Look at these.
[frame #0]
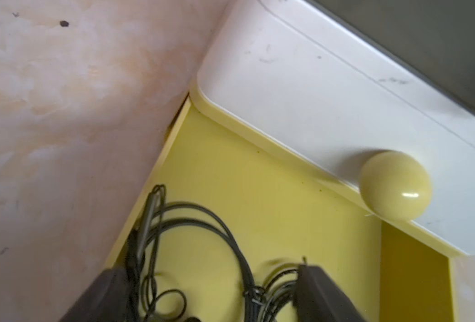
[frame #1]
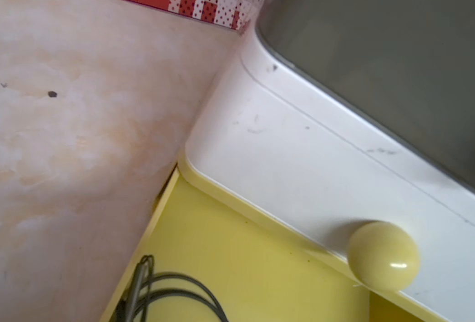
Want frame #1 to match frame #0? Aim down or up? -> Down
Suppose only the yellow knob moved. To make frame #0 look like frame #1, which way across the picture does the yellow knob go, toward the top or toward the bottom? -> Toward the bottom
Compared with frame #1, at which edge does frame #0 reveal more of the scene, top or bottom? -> Bottom
